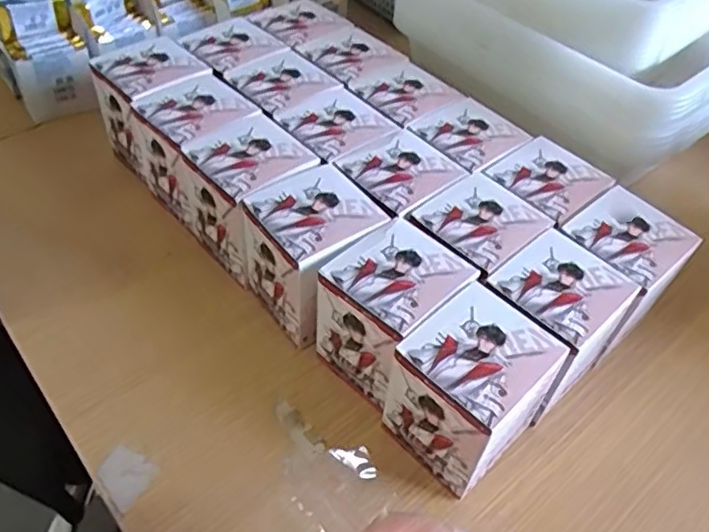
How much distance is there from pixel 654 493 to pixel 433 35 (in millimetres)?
524

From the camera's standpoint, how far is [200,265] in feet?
1.919

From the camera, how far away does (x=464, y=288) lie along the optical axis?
0.430m

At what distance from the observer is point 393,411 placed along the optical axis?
0.443m

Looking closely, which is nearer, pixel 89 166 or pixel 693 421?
pixel 693 421

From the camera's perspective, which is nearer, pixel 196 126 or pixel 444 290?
pixel 444 290

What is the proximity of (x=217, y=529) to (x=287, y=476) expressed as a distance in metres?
0.058

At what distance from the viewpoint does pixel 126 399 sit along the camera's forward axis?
0.477 m

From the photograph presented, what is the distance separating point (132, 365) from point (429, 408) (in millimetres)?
245

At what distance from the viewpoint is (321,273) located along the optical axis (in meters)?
0.436

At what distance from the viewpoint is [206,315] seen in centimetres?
53.5

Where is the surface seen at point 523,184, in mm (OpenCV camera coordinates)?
(143, -69, 516)

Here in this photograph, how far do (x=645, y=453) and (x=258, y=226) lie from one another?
1.159 ft

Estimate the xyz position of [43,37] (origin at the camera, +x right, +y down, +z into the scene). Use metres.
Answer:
(-0.351, -0.258, 0.701)

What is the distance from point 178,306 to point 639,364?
1.338 feet

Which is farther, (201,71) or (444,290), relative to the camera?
(201,71)

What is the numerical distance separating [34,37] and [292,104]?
1.132 feet

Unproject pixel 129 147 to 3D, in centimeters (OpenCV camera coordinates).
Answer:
(-22.8, -12.0, 62.6)

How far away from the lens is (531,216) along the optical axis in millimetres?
489

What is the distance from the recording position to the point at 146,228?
0.613 m

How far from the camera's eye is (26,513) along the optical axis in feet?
4.508

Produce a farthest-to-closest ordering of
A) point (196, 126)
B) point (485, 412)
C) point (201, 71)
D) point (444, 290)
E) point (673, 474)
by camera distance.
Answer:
1. point (201, 71)
2. point (196, 126)
3. point (673, 474)
4. point (444, 290)
5. point (485, 412)

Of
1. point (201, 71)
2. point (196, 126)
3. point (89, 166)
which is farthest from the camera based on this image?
point (89, 166)
